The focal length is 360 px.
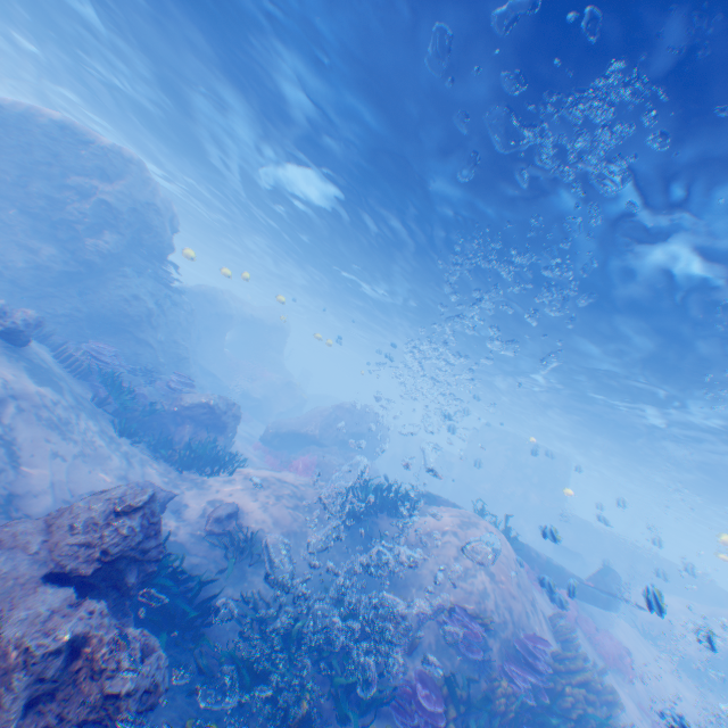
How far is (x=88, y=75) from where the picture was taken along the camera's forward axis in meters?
17.5

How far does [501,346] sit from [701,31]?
17.5 m

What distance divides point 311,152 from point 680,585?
38880 mm

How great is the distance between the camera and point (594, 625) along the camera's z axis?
1545 centimetres

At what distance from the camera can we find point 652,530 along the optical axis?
58.4 feet

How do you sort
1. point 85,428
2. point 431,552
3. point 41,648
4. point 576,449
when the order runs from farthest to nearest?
point 576,449 > point 431,552 > point 85,428 > point 41,648

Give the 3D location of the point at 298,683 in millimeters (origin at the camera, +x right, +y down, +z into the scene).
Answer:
(-1216, 5934, 6770)

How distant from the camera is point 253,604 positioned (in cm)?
786

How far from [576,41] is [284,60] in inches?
307

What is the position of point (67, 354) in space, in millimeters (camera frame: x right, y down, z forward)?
(-10290, -336, 12641)

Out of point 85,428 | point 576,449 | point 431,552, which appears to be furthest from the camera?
point 576,449

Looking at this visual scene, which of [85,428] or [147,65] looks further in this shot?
[147,65]

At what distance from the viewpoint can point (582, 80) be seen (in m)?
7.12

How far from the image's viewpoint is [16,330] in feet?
30.6

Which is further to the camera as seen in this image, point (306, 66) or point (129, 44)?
point (129, 44)

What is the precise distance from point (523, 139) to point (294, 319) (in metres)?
50.0

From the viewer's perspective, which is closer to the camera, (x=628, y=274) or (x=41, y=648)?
(x=41, y=648)

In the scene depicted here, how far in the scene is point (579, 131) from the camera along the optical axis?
8062mm

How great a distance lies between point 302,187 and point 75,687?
1734 cm

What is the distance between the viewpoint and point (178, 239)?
44906mm

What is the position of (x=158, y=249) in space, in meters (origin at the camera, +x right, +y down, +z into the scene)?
(-10.19, -5.67, 18.06)

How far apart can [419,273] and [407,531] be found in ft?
40.8

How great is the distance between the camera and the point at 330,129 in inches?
479
